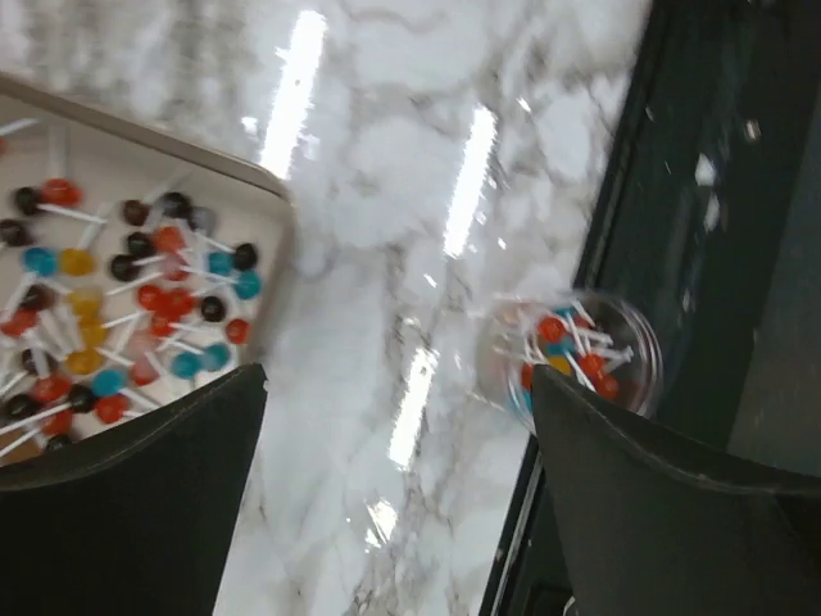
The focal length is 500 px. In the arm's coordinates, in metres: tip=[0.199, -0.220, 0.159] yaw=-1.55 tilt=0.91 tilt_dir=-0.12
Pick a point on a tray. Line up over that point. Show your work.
Tray: pixel (118, 159)
Spot straight below the gripper: (358, 353)
Offset right in the image ≈ -0.126 m
Offset up in the image ≈ 0.103 m
Image right, in the arm's axes = (cos(yaw), sin(yaw)) = (cos(-1.55), sin(-1.55)) = (0.021, -1.000)
Image up, in the arm's axes = (-sin(yaw), cos(yaw)) = (1.000, 0.021)
Move = offset right · image right + offset up · image up = -0.126 · (0.021, -1.000) + 0.103 · (1.000, 0.021) = (0.100, 0.128) m
Goal = tip + move = (0.199, -0.220) + (0.100, 0.128) = (0.299, -0.092) m
Distance to move = √(0.100² + 0.128²) = 0.162 m
Lined up to begin with (within 0.02 m)? 0.162 ≥ 0.02, so no
